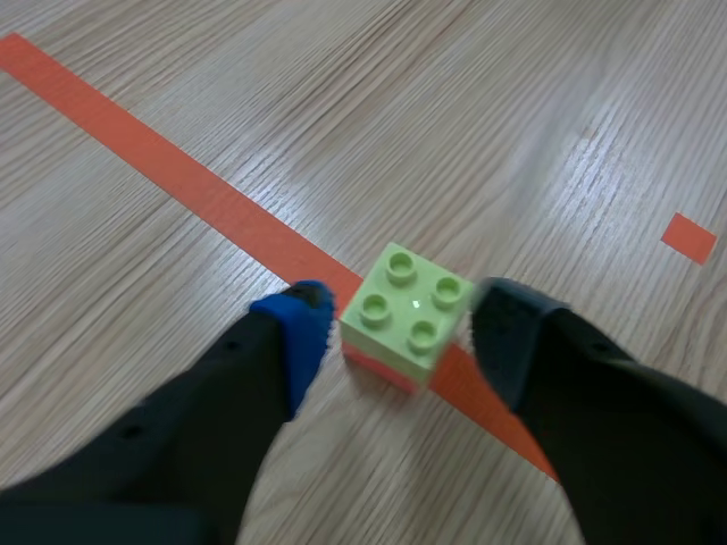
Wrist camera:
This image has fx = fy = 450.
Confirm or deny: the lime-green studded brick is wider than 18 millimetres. Yes
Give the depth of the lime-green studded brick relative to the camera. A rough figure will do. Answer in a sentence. The lime-green studded brick sits 137 millimetres from the camera.
